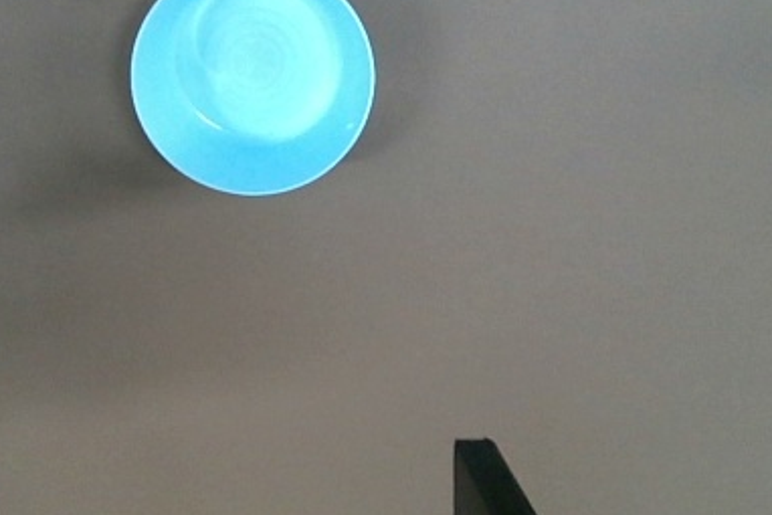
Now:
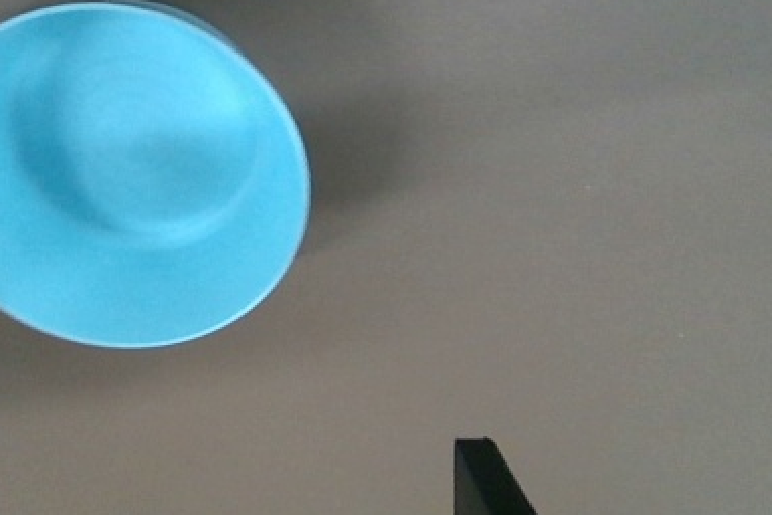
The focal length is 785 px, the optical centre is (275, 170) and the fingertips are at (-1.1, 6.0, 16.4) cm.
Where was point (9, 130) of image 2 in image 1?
[176, 50]
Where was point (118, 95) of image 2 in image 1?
[249, 34]
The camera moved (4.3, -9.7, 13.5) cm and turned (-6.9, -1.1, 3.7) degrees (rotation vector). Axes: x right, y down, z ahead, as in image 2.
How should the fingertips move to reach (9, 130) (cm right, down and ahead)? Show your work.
Match in image 1: (176, 50)
Lens distortion: small
With the camera's turn undone = (176, 50) rotated by (6.9, 1.1, -3.7) degrees = (178, -42)
Disparity in y = -42 - 130 = -172 px
Pixels from centre = -42 - 170 = -212 px
Depth = (focal length × move down - pixels from centre × move ahead) / disparity = (785 × (-9.7) - (-212) × 13.5) / (-172) = (-7614.5 - (-2862)) / (-172) = -4752.5 / (-172) = 27.6 cm
Right of the camera = (x - centre x) × depth / focal length = (9 - 275) × 27.6 / 785 = -9.4 cm
Down from the camera = (y - centre y) × depth / focal length = (130 - 170) × 27.6 / 785 = -1.4 cm
From the fingertips = (right, down, depth) - fingertips = (-9.4, -1.4, 27.6) - (-1.1, 6.0, 16.4) = (-8.3, -7.4, 11.2) cm
Between the fingers? no
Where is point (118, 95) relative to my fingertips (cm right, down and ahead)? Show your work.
Match in image 1: (249, 34)
Lens distortion: small
With the camera's turn undone = (249, 34) rotated by (6.9, 1.1, -3.7) degrees = (251, -64)
Disparity in y = -64 - 95 = -159 px
Pixels from centre = -64 - 170 = -234 px
Depth = (focal length × move down - pixels from centre × move ahead) / disparity = (785 × (-9.7) - (-234) × 13.5) / (-159) = (-7614.5 - (-3159)) / (-159) = -4455.5 / (-159) = 28.0 cm
Right of the camera = (x - centre x) × depth / focal length = (118 - 275) × 28.0 / 785 = -5.6 cm
Down from the camera = (y - centre y) × depth / focal length = (95 - 170) × 28.0 / 785 = -2.7 cm
From the fingertips = (right, down, depth) - fingertips = (-5.6, -2.7, 28.0) - (-1.1, 6.0, 16.4) = (-4.5, -8.7, 11.6) cm
Between the fingers? no
